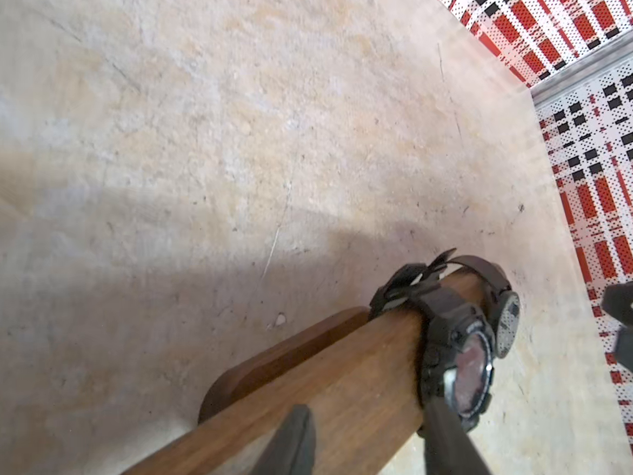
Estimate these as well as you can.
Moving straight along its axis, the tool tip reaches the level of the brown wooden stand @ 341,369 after 36 mm.
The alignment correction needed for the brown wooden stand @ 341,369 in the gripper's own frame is 10 mm left and 23 mm down.
